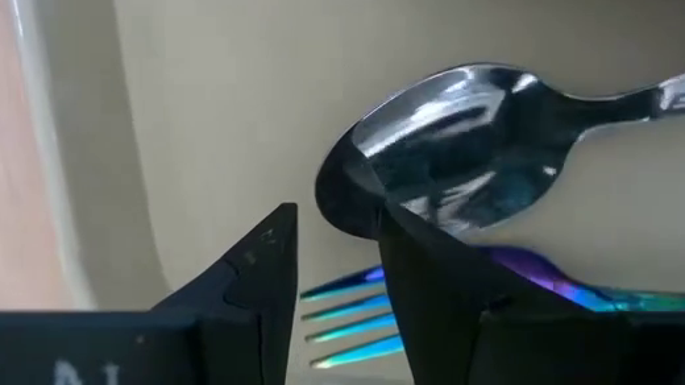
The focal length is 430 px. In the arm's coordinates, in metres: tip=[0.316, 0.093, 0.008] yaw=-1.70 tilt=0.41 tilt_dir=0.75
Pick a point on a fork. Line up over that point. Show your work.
Fork: at (603, 299)
Spot straight below the gripper: (355, 213)
Offset right in the picture ≈ 0.063 m
Offset up in the picture ≈ -0.018 m
Picture right, in the arm's axes = (cos(yaw), sin(yaw)) = (cos(-1.70), sin(-1.70)) = (-0.129, -0.992)
Picture up, in the arm's axes = (-sin(yaw), cos(yaw)) = (0.992, -0.129)
Move = offset right × picture right + offset up × picture up = 0.063 × (-0.129, -0.992) + (-0.018) × (0.992, -0.129) = (-0.026, -0.060) m
New position = tip + move = (0.316, 0.093) + (-0.026, -0.060) = (0.290, 0.033) m
Distance to move = √((-0.026)² + (-0.060)²) = 0.065 m
Lined up already (within 0.02 m)? 0.065 ≥ 0.02, so no
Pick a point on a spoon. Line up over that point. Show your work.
Spoon: at (456, 149)
Spot straight below the gripper: (355, 213)
Offset right in the picture ≈ 0.027 m
Offset up in the picture ≈ 0.020 m
Picture right, in the arm's axes = (cos(yaw), sin(yaw)) = (cos(-1.70), sin(-1.70)) = (-0.129, -0.992)
Picture up, in the arm's axes = (-sin(yaw), cos(yaw)) = (0.992, -0.129)
Move = offset right × picture right + offset up × picture up = 0.027 × (-0.129, -0.992) + 0.020 × (0.992, -0.129) = (0.016, -0.029) m
New position = tip + move = (0.316, 0.093) + (0.016, -0.029) = (0.332, 0.064) m
Distance to move = √(0.016² + (-0.029)²) = 0.033 m
Lined up already (within 0.02 m)? 0.033 ≥ 0.02, so no
